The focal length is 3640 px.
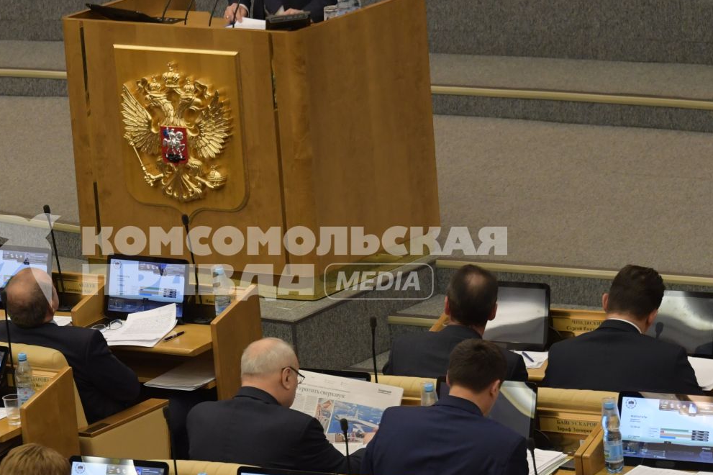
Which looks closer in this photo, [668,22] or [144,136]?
[144,136]

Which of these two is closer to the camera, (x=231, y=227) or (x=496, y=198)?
(x=231, y=227)

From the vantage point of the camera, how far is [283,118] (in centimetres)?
1319

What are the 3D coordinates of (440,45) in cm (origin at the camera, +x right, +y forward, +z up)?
(46, 2010, 106)

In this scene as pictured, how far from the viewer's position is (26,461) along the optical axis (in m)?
9.07

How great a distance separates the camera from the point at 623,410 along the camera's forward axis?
10.2 meters

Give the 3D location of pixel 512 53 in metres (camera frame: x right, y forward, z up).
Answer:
(0.84, 19.70, 0.99)

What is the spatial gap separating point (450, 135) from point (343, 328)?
4120 mm

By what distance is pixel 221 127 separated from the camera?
43.8 ft

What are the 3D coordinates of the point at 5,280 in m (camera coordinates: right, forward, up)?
(-1.34, 13.81, -0.16)

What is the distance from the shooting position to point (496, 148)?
17.6 meters

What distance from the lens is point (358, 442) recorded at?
1106cm

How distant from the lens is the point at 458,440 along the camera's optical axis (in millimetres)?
9660

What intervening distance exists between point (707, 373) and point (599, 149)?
5.94 m

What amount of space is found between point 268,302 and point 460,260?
1191 mm

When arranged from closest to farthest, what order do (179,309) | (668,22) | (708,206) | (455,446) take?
(455,446) → (179,309) → (708,206) → (668,22)

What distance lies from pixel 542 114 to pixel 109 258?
535 cm

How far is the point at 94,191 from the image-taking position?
14.2 m

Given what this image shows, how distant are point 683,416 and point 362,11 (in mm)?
3933

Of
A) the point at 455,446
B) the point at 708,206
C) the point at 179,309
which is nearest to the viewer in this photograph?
the point at 455,446

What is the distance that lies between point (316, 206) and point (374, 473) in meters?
3.41

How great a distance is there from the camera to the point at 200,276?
539 inches
